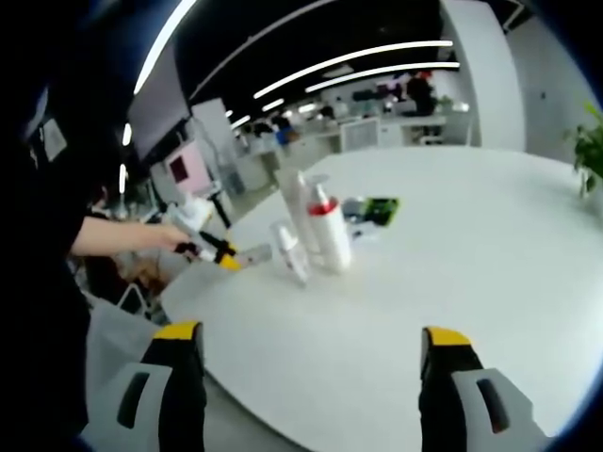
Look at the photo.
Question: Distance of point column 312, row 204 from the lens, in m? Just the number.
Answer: 0.289

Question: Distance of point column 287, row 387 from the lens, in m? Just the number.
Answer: 0.197

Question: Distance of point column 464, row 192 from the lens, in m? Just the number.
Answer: 0.417

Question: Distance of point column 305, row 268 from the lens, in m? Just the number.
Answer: 0.337

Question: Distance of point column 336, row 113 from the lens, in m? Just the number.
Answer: 4.352

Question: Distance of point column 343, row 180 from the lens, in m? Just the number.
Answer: 0.727

